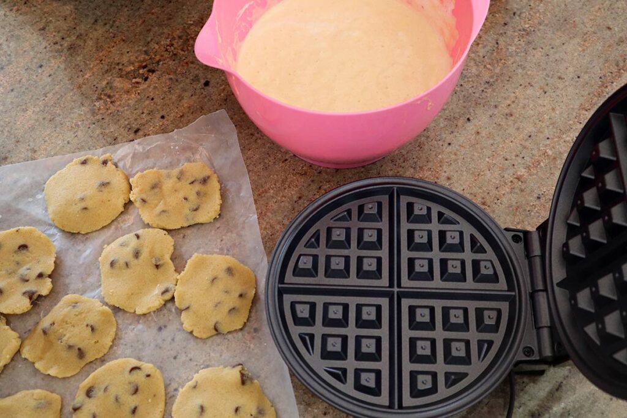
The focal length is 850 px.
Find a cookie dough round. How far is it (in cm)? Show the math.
Pixel: (70, 336)
Edge pixels: (30, 361), (109, 311)
Span in pixels = sqrt((109 - 30)**2 + (361 - 311)**2) = 93 px
Physical span ~ 7.7 cm
Distance from the camera = focal length * physical span / span in pixels = 850 * 7.7 / 93 = 70.4 cm
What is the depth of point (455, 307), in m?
0.66
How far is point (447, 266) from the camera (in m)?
0.67
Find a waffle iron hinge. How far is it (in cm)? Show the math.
Pixel: (538, 296)
Edge pixels: (529, 231), (543, 364)
Span in pixels = sqrt((543 - 529)**2 + (364 - 231)**2) = 134 px
Physical span ~ 10.0 cm
Distance from the camera = focal length * physical span / span in pixels = 850 * 10.0 / 134 = 63.4 cm
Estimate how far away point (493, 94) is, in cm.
82.6
